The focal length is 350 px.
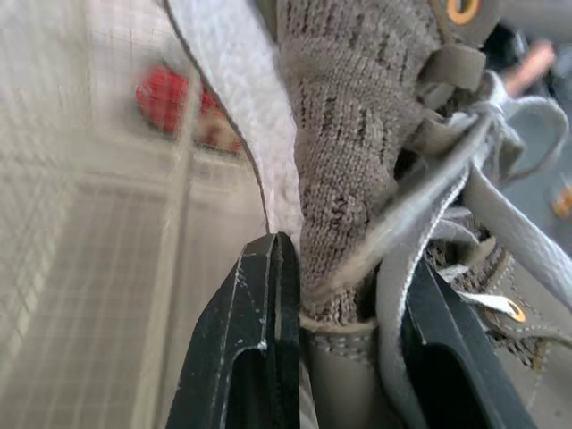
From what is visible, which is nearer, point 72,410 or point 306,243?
point 306,243

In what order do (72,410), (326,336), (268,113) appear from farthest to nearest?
(72,410) → (268,113) → (326,336)

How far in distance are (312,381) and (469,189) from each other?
0.049 meters

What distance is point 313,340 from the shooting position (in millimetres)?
65

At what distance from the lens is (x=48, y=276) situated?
0.243 m

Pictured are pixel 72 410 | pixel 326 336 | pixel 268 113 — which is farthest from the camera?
pixel 72 410

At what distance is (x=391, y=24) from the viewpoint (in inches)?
2.86

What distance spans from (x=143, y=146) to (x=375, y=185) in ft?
1.071

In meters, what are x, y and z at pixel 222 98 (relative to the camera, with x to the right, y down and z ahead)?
(-0.021, -0.036, 0.111)

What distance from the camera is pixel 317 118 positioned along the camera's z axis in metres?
0.076

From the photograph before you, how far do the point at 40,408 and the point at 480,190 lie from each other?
24.9 cm

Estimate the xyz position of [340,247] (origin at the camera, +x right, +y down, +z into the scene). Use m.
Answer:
(0.009, 0.006, 0.066)

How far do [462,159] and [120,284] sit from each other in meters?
0.257

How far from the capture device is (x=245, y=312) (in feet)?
0.204

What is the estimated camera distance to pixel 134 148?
1.116 feet

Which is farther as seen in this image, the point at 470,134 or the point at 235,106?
the point at 235,106

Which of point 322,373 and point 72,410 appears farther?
point 72,410

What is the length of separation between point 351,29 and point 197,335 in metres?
0.068

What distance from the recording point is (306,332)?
6.6 centimetres

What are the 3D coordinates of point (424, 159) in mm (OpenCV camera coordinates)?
(27, -11, 72)

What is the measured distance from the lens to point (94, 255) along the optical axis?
26.5 cm

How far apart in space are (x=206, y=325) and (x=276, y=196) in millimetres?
36

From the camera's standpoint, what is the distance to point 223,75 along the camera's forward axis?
11.2 centimetres
